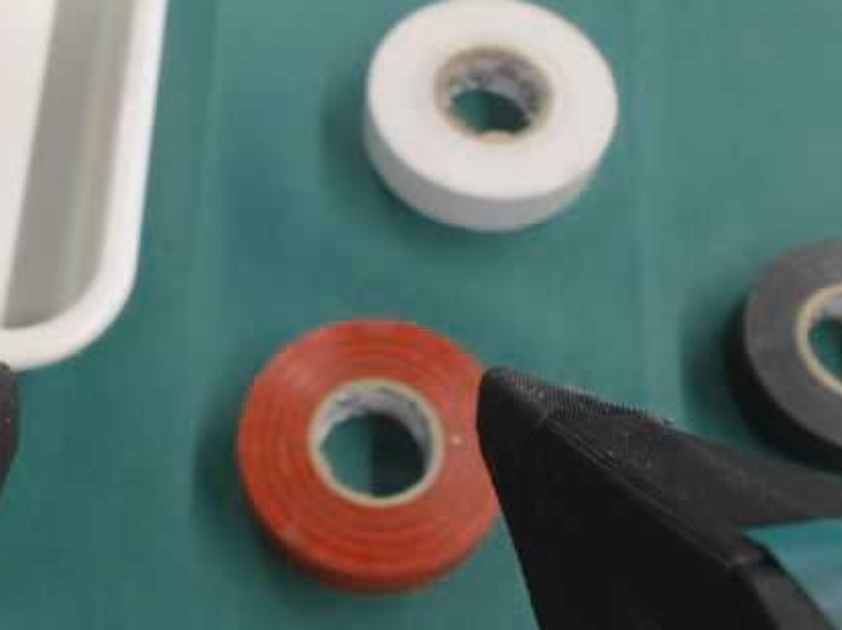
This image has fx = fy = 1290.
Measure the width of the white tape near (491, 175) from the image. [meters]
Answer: Just about 0.075 m.
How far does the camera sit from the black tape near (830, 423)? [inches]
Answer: About 13.9 in.
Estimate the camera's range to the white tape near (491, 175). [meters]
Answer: Maybe 0.387 m.
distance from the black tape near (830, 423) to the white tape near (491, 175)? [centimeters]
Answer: Best guess: 11.8 cm.
